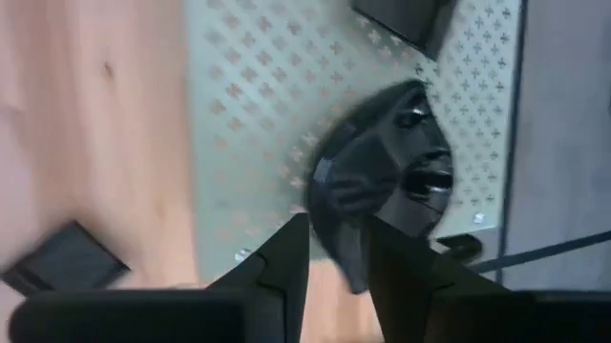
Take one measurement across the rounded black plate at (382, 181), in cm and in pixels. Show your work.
Actual size ≈ 9.0 cm
Edge pixels: (317, 237), (440, 130)
Apparent size = √((440 − 317)² + (237 − 130)²) = 163 px
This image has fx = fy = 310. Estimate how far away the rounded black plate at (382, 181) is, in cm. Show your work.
Depth = focal length × actual size ÷ apparent size = 310 × 9.0 ÷ 163 = 17.1 cm
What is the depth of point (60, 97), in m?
0.232
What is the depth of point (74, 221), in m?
0.244
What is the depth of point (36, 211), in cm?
23.6
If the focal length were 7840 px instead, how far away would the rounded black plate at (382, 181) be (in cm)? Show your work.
Depth = focal length × actual size ÷ apparent size = 7840 × 9.0 ÷ 163 = 432.9 cm
